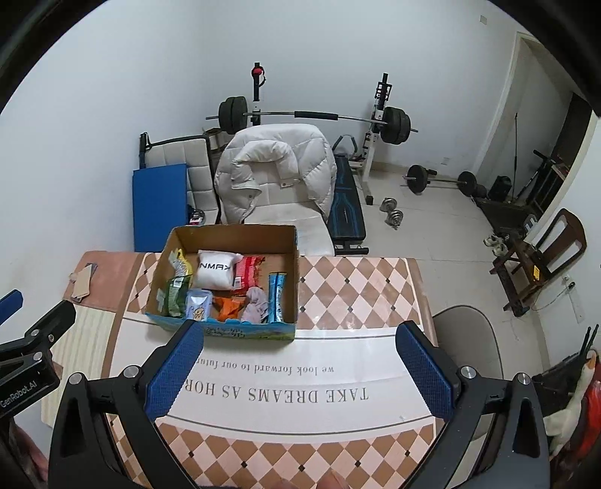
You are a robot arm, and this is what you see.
[request] What is the distance between the camera and pixel <439, 298>? In cm, please. Reply in plain English.
[reply] The z-distance from the camera to pixel <439, 298> is 133.6 centimeters.
[request] Is pixel <465, 265> nearer to the camera than the lilac cloth, or the other way round? Reply in plain English.
[reply] Between the lilac cloth and pixel <465, 265>, the one that comes first in depth is the lilac cloth.
[request] Point to the white pillow pack, then give the depth in cm.
[reply] <215, 270>, 51.3 centimeters
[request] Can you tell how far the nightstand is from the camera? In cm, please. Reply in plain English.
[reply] I can't tell, because I don't see any nightstand.
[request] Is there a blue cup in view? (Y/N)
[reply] N
[request] Which is the closer of the two, the blue bar at <276, 296> or pixel <466, 265>? Reply in plain English.
[reply] Between pixel <466, 265> and the blue bar at <276, 296>, the nearer to the camera turns out to be the blue bar at <276, 296>.
[request] Give me the range from the camera to the open cardboard box. In cm, please. Reply in plain English.
[reply] The photo places the open cardboard box at a depth of 49.2 centimeters.
[request] please estimate depth for pixel <185, 270>
In cm, please. Reply in plain English.
[reply] Relative to the camera, pixel <185, 270> sits at a depth of 53.3 centimeters.
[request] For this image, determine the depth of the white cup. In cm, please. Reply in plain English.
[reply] I can't find the white cup in this picture.
